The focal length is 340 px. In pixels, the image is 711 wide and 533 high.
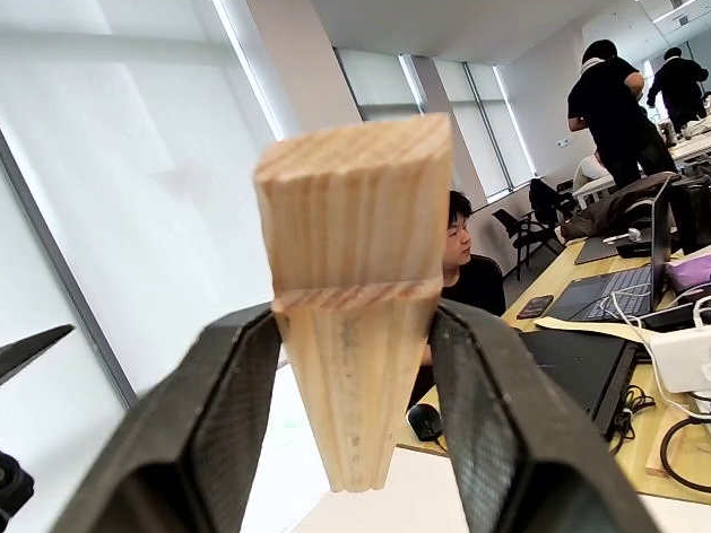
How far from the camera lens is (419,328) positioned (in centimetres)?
8.9

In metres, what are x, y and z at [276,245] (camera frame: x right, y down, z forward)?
(-0.019, -0.005, 0.081)

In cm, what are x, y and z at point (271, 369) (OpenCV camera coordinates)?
(-2.2, 2.8, 9.0)

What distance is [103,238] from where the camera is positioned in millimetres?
1297

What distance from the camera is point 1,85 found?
1199 millimetres

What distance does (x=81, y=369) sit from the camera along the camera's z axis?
3.715 ft

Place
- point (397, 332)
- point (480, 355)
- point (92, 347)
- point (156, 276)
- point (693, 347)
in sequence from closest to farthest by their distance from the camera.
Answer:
point (480, 355) < point (397, 332) < point (693, 347) < point (92, 347) < point (156, 276)

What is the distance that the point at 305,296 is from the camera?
8.6cm

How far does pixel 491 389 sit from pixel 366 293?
0.119 ft

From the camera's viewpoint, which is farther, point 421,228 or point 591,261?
point 591,261

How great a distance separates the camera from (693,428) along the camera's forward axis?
1.377 feet

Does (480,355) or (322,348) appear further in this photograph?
(322,348)

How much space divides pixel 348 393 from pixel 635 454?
52.5 centimetres

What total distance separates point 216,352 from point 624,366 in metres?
0.716

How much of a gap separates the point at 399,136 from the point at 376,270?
3.1 centimetres

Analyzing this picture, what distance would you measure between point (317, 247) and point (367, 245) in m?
0.012

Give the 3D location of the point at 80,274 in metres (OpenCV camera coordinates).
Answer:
(-0.973, 0.031, 1.219)

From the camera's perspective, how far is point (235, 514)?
0.221 feet

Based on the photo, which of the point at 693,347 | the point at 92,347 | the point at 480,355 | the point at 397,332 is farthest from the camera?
the point at 92,347

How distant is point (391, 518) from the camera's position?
47.1 cm

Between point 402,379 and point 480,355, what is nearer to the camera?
point 480,355

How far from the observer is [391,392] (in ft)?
0.329

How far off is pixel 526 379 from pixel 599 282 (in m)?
1.183
